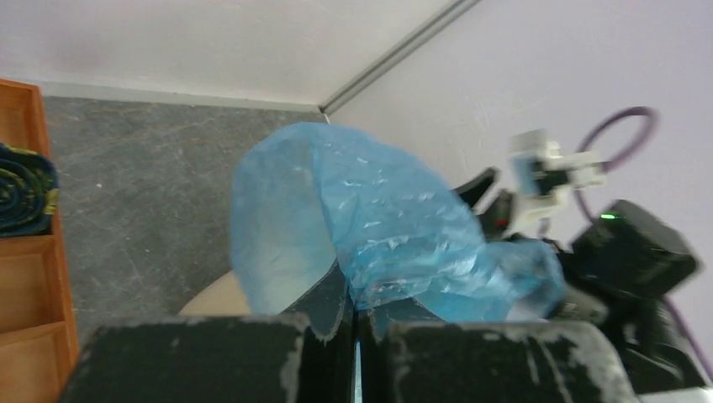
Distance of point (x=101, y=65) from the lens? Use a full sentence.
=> From the viewpoint of this photo, point (x=101, y=65) is 471 mm away.
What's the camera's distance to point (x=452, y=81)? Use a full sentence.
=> From the look of it, point (x=452, y=81) is 769 mm from the camera.
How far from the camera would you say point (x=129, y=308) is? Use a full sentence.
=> Point (x=129, y=308) lies at roughly 408 mm from the camera.
